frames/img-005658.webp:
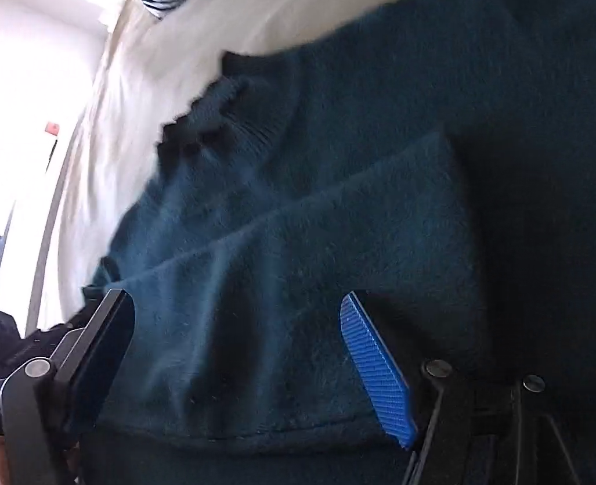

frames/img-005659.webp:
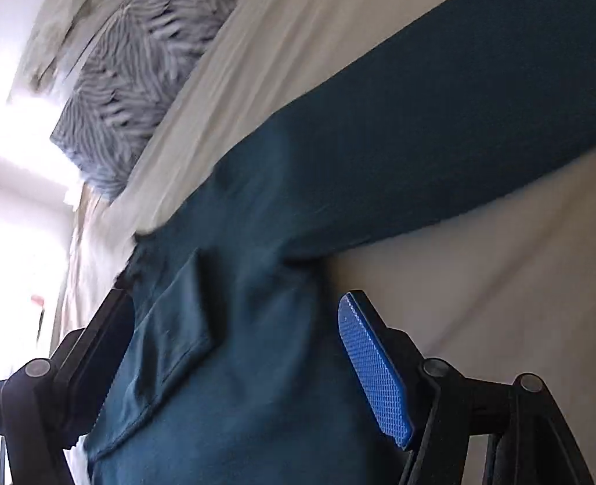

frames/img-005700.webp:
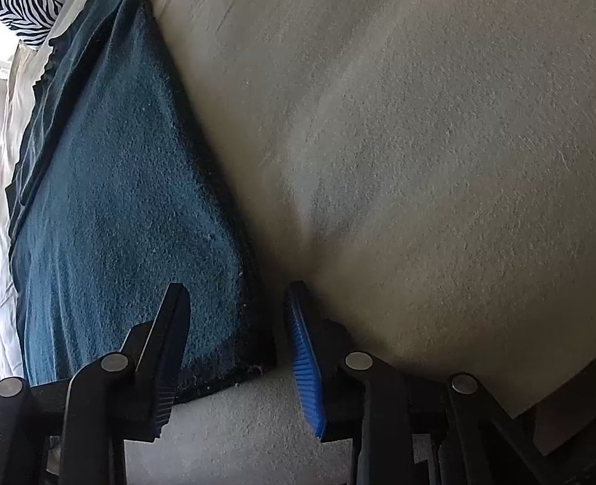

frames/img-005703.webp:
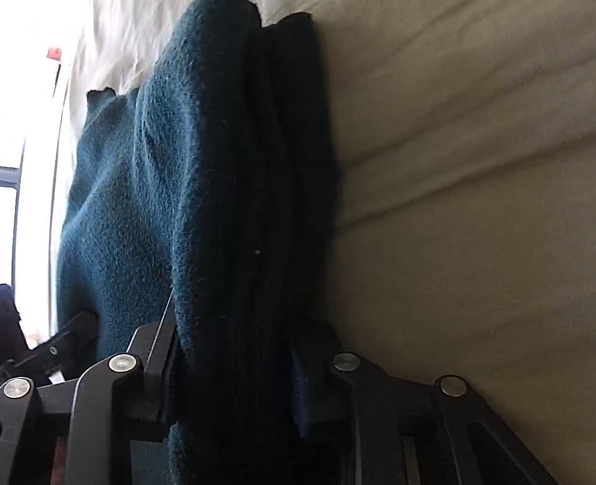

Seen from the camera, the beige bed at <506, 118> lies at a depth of 6.6 cm.
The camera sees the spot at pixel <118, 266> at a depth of 15.6 cm.
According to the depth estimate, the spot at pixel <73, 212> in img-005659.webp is 219.7 cm from the camera.
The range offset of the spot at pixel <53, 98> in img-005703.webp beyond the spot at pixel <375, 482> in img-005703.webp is 182.3 cm.
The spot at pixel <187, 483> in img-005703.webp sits 9.3 cm from the camera.
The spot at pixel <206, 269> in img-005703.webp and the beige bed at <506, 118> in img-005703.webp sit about 8.2 cm from each other.
